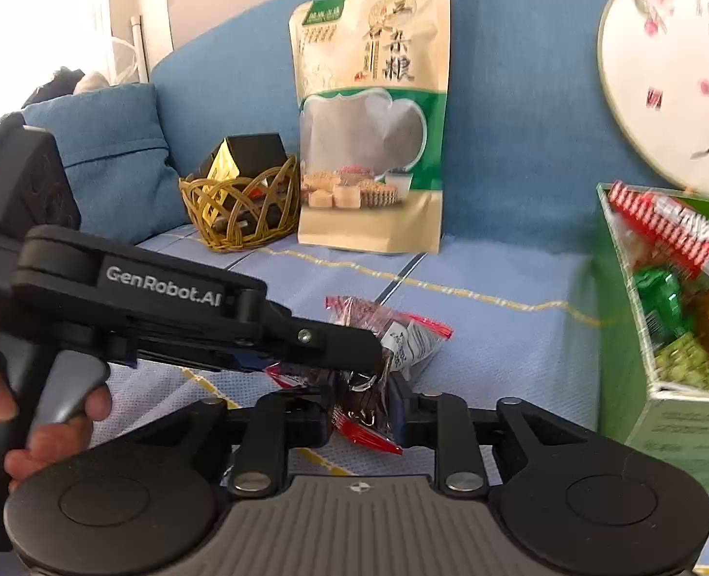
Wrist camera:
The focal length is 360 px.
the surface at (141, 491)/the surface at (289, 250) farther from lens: The surface at (289, 250)
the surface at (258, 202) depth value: 35.7 cm
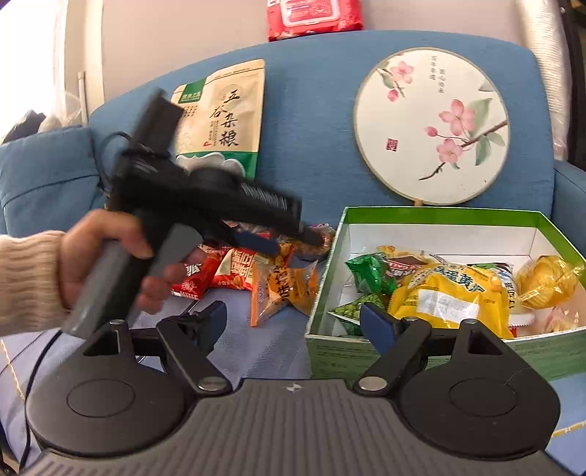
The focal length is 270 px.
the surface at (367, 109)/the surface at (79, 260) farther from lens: The surface at (367, 109)
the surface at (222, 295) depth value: 30.7 cm
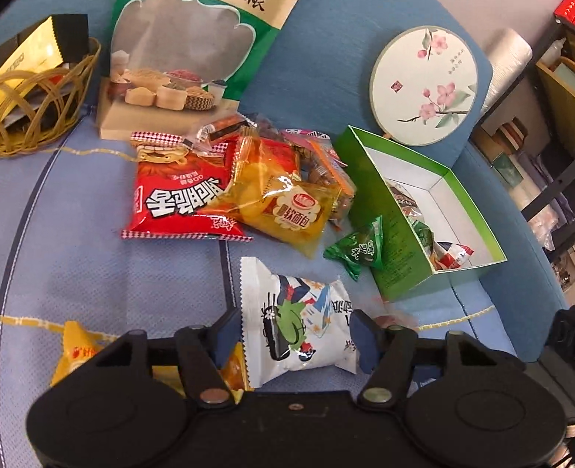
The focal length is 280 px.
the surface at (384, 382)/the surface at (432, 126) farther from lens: The surface at (432, 126)
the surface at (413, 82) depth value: 31.5 cm
